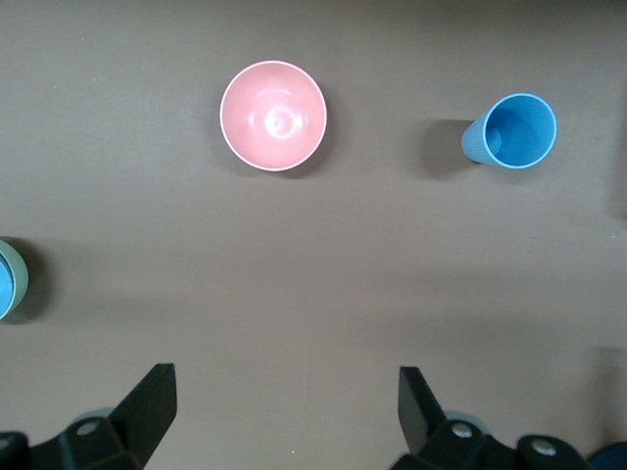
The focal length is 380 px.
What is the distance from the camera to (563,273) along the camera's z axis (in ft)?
1.808

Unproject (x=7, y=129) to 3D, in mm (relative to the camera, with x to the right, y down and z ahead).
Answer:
(-443, -153, 539)

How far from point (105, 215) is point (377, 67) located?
1.457ft

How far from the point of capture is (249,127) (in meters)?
0.513

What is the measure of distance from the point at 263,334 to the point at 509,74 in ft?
1.673

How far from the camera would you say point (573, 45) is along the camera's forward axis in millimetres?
509

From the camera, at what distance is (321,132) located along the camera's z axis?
18.97 inches

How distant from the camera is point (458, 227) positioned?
0.545m

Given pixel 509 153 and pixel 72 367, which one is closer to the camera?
pixel 509 153

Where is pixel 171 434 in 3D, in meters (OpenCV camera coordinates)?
(-0.229, 0.315, 0.598)

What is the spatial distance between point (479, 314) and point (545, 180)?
0.214 meters

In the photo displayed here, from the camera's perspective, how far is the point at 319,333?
0.571 meters

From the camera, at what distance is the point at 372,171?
0.537m

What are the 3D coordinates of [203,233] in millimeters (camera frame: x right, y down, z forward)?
(-164, -4, 554)

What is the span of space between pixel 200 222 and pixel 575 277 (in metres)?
0.555

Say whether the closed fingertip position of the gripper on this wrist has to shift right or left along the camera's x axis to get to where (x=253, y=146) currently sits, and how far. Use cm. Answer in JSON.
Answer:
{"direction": "left", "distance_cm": 7.4}

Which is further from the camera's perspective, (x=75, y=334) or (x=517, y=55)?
(x=75, y=334)

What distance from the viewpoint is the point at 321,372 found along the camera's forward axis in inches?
22.80

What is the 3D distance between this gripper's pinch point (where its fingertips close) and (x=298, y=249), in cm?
39.3

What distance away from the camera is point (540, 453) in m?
0.092

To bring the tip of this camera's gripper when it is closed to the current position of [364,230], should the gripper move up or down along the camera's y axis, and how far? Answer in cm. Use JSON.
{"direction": "up", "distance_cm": 6.8}

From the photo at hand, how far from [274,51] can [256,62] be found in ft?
0.097

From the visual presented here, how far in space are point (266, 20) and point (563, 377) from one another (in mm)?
679

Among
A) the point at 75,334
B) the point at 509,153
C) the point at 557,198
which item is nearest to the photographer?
the point at 509,153

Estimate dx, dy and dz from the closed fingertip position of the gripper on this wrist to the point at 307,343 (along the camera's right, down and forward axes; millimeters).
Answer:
(-2, 102, 409)

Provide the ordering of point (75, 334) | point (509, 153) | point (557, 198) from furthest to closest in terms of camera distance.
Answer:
point (75, 334) → point (557, 198) → point (509, 153)
